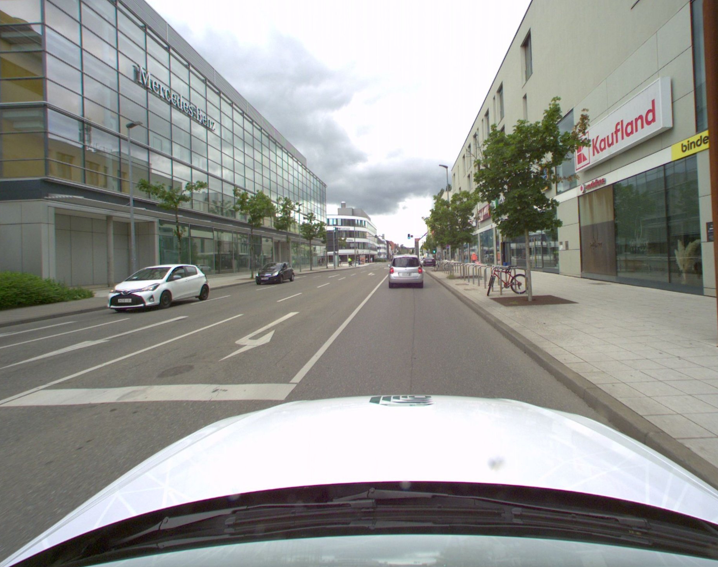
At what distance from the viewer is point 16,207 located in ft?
61.4

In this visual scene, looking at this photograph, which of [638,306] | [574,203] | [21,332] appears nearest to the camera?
[638,306]

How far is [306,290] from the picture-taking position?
1913cm

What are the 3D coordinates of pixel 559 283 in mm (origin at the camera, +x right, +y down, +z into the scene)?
(8406, 12, 14975)

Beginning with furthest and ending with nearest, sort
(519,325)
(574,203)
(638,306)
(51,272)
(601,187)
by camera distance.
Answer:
(51,272)
(574,203)
(601,187)
(638,306)
(519,325)

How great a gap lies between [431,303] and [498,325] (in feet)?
14.2

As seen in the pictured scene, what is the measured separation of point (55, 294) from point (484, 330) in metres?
17.4

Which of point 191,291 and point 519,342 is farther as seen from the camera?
point 191,291

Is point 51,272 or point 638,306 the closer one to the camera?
point 638,306

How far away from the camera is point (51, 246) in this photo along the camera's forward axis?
19.1 m

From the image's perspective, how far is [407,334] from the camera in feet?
24.2

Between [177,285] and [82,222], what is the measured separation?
1339 cm

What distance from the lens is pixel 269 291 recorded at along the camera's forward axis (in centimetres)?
1982

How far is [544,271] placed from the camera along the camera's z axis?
71.2 ft

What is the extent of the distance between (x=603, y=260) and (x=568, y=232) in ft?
11.3

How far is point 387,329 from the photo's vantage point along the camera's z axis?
8007 mm

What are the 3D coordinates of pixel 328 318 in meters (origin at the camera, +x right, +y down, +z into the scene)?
(-0.70, 0.84, 9.65)

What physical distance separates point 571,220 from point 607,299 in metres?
9.04

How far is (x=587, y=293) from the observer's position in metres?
11.3

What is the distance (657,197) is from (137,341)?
15088mm

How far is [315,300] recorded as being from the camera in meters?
14.0

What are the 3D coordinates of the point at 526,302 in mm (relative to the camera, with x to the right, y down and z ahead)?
(4839, 523, 10405)

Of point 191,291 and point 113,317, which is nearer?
point 113,317
